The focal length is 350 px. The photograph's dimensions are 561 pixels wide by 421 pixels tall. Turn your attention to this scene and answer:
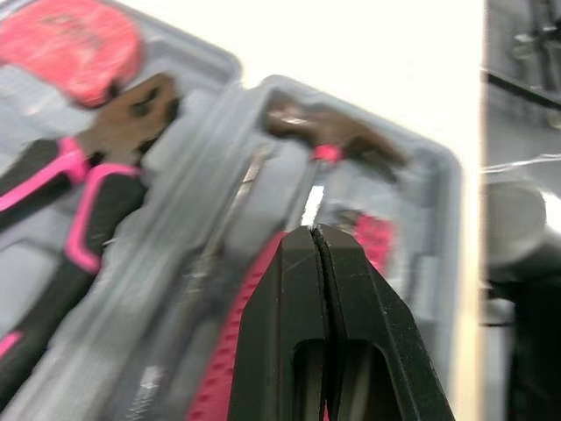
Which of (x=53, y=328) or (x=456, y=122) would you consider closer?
(x=53, y=328)

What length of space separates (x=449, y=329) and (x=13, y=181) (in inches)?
7.03

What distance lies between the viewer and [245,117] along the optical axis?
0.17 m

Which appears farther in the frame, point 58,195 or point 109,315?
point 58,195

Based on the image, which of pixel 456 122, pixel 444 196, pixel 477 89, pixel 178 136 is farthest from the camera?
pixel 477 89

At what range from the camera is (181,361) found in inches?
4.66

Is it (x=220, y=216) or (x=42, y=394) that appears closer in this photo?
(x=42, y=394)

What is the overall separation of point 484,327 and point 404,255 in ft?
0.18

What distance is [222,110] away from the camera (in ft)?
0.55

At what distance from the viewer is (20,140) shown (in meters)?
0.14

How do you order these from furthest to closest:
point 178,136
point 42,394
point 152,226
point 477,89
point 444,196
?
point 477,89 > point 444,196 > point 178,136 > point 152,226 > point 42,394

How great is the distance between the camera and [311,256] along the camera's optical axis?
0.07m

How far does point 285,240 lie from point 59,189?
4.09 inches

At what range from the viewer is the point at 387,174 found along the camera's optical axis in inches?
7.08

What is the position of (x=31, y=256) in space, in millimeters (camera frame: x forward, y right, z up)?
(122, -89, -17)

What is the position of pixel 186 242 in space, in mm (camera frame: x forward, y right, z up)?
(132, -37, -13)

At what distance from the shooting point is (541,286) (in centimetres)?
27.4

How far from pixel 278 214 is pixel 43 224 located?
9.1 centimetres

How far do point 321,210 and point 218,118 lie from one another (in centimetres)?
6.6

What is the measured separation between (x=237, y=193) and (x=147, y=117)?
5.5 centimetres

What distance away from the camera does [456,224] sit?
0.17 meters

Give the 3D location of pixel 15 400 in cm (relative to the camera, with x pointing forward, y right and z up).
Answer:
(9.9, -7.7, -5.6)

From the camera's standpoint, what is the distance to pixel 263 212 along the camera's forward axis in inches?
5.85
